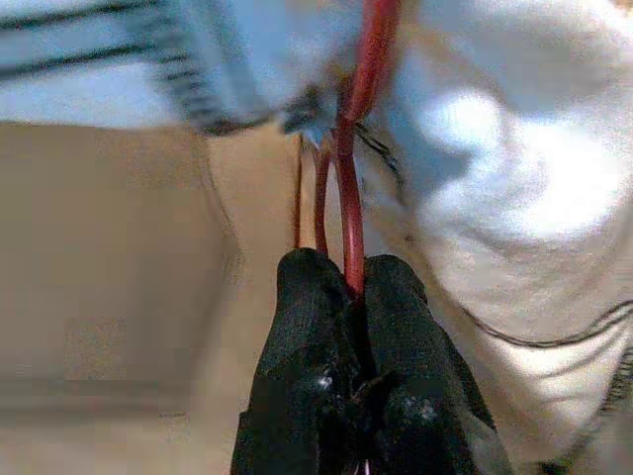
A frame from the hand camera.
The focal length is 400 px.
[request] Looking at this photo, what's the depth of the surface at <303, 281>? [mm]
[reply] 78mm
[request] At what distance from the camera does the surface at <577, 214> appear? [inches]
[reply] 3.5in
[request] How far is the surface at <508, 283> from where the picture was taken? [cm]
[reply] 11.8cm
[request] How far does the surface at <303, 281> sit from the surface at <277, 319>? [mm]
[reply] 9mm
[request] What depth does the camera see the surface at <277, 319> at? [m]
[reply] 0.073m
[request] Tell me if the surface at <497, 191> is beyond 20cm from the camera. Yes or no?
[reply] no
